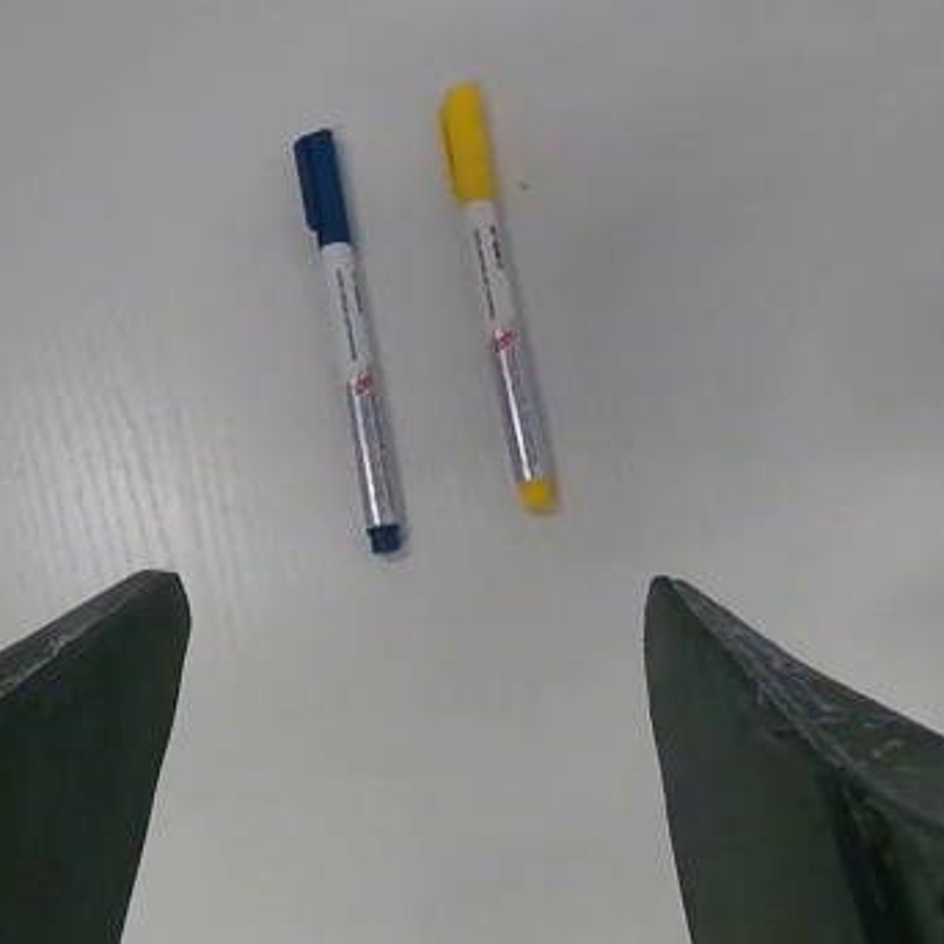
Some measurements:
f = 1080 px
The blue cap seen at <320, 161>, left of the hand or right of it?
[A] left
[B] right
A
Along the gripper's forward direction, how far do the fingertips have left to the yellow-capped pen seen at <460, 116>?
[A] 34.5 centimetres
[B] 23.0 centimetres
B
How far does the hand have to reach forward to get level with the blue cap seen at <320, 161>?
[A] 21.8 centimetres
[B] 34.6 centimetres
A
